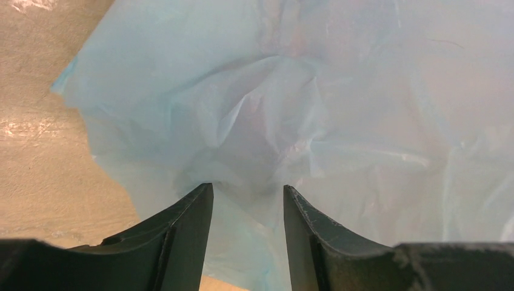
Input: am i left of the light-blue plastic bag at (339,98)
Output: Yes
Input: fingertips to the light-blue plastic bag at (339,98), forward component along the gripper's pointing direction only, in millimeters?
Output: 74 mm
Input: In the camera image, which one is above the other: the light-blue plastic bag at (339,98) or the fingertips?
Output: The light-blue plastic bag at (339,98)
